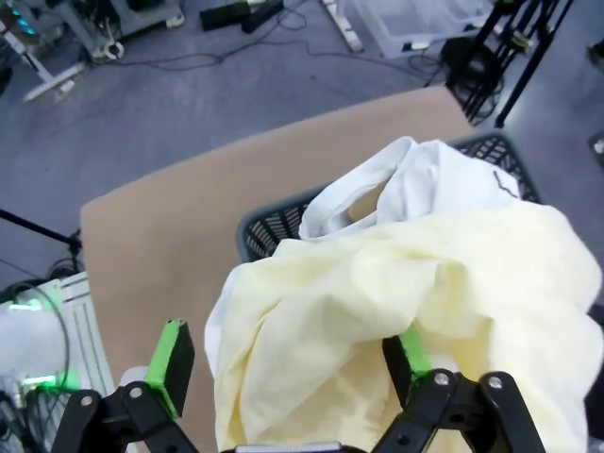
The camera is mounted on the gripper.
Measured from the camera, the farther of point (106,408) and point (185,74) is point (185,74).
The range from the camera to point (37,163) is 4.8 ft.
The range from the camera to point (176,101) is 4.8 ft.
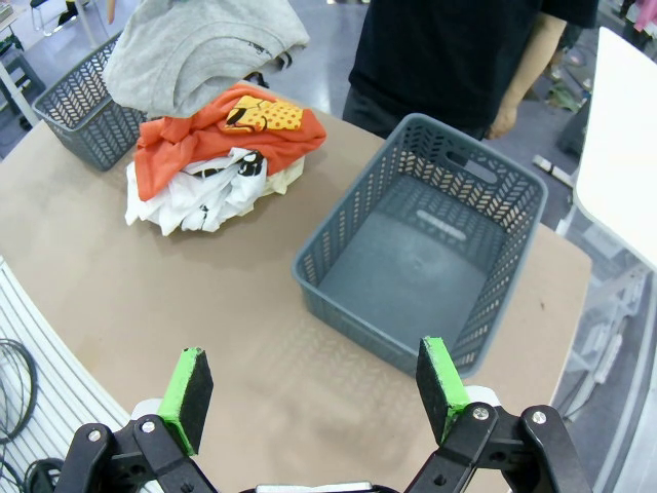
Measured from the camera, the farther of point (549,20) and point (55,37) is point (55,37).
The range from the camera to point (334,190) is 1.9 ft.
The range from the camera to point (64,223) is 1.8 ft.
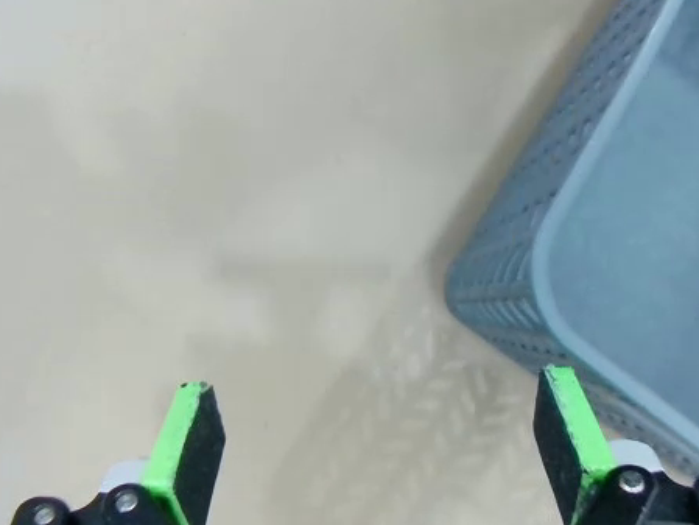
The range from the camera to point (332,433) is 0.8 ft.
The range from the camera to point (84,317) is 0.8 ft.
